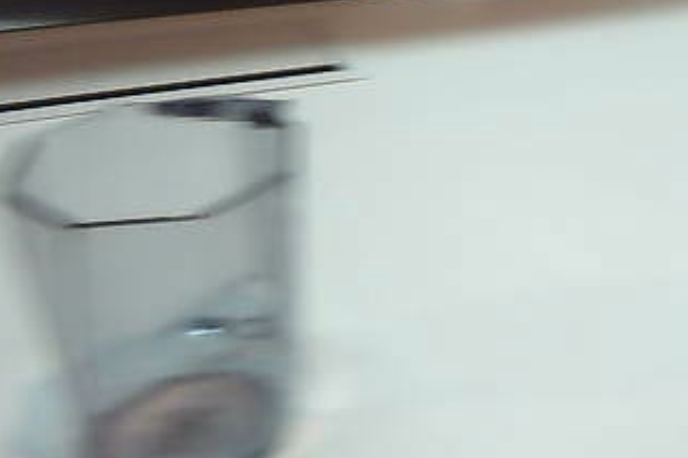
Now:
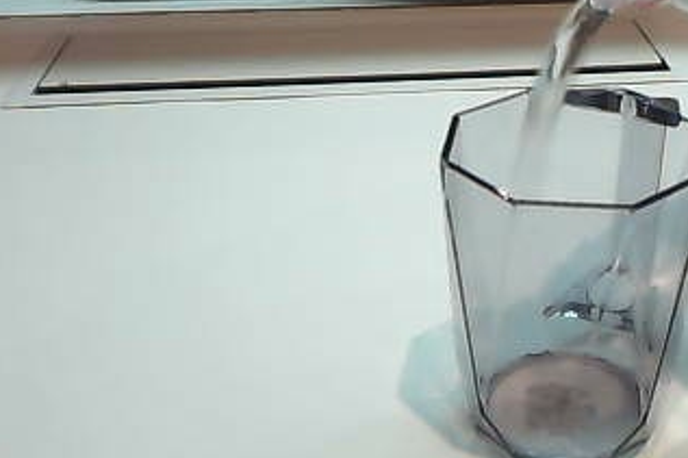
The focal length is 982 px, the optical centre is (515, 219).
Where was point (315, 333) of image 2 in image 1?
out of view
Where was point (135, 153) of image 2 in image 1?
out of view
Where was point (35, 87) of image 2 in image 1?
out of view
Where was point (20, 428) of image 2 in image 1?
out of view
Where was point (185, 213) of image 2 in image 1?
out of view
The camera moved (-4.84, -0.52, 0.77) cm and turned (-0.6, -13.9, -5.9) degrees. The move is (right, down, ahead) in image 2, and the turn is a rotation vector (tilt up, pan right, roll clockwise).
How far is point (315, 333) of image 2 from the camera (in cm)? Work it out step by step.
Same point in image 1: out of view, so can't triangulate
Depth by eye ≈ 38.1 cm
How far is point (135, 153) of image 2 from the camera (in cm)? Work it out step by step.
Same point in image 1: out of view, so can't triangulate
Depth by eye ≈ 51.0 cm
